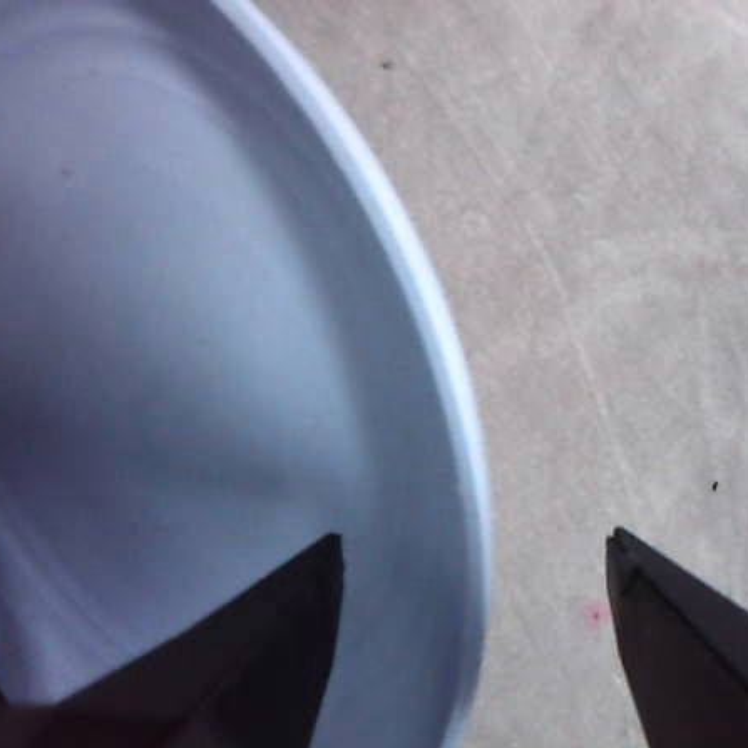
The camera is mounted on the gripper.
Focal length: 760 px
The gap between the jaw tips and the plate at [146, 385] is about 91 millimeters.
